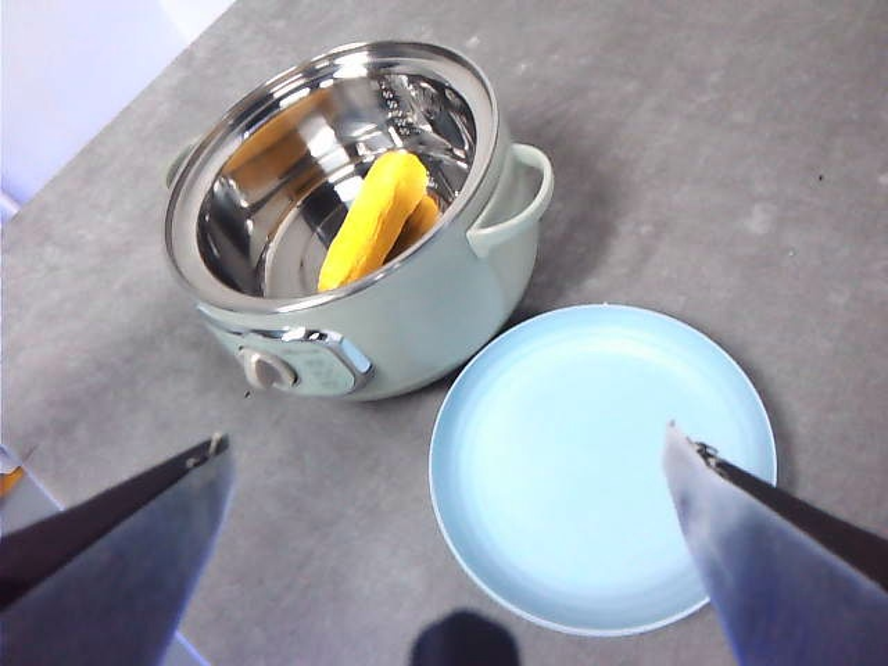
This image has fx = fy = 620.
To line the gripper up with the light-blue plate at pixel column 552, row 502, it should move 6 cm right and 16 cm down.
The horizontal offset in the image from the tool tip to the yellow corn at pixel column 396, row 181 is 4 cm left.
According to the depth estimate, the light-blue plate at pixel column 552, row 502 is 38 cm from the camera.
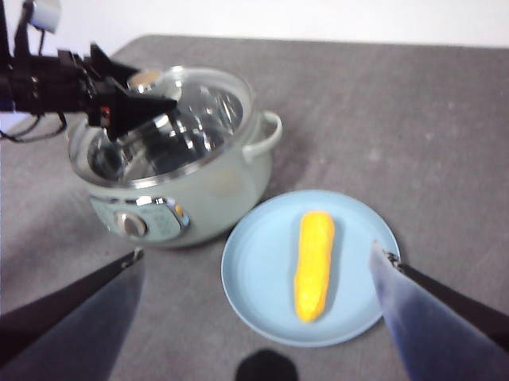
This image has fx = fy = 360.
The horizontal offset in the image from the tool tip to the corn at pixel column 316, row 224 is 7 cm right.
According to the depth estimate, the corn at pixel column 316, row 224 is 41 cm from the camera.
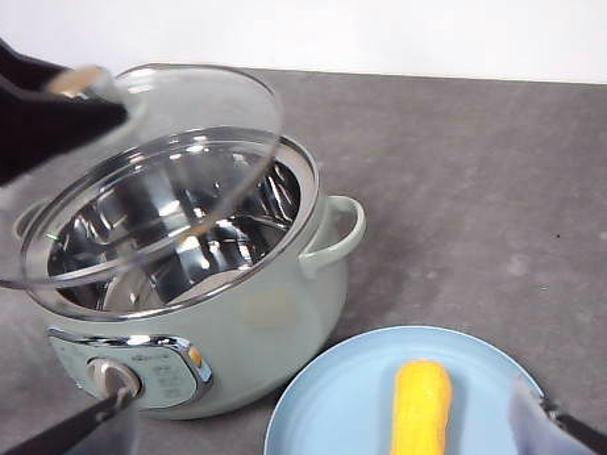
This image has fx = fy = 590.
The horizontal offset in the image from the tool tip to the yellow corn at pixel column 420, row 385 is 7 cm right.
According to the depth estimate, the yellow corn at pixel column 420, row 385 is 41 cm from the camera.
